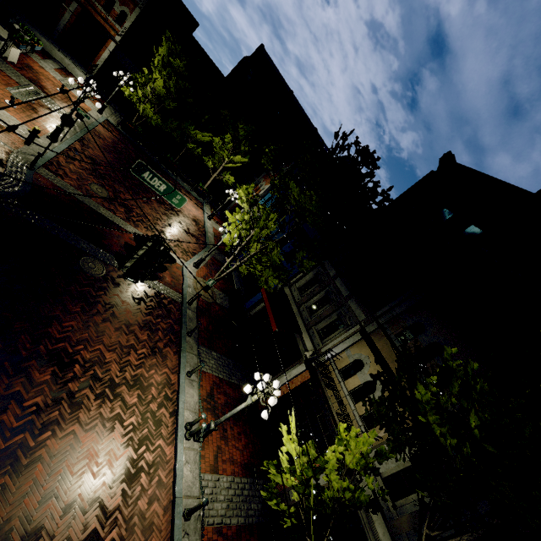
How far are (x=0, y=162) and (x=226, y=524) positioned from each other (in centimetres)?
1486

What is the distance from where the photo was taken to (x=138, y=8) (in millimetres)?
21266

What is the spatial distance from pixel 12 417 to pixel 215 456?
5.98m

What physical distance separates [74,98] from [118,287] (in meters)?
16.4

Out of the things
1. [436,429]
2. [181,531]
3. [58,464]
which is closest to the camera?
[436,429]

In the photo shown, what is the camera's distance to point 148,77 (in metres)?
19.3

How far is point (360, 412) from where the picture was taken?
33.7ft

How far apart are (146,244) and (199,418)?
6.62 meters

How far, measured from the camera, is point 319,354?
11.2m

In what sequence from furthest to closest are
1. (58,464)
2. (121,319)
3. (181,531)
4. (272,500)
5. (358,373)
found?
(358,373), (121,319), (181,531), (58,464), (272,500)

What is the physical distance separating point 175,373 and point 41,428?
14.7 ft

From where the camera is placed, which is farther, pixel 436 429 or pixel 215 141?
pixel 215 141

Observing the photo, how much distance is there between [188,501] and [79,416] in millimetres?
3888

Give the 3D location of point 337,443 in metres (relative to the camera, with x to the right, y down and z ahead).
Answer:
(1.83, 4.71, 7.36)

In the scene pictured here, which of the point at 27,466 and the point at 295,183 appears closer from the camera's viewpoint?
the point at 27,466

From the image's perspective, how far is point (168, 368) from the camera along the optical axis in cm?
1036

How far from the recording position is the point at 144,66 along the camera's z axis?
25391 mm

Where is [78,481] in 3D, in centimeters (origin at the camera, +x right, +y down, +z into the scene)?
(-444, 486, 624)

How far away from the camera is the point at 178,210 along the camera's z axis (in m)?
20.7

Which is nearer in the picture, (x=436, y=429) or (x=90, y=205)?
(x=436, y=429)

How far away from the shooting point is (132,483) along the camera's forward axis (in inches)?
277

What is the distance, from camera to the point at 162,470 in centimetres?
784

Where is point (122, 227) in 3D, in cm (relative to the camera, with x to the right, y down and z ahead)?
(-749, -217, 1373)
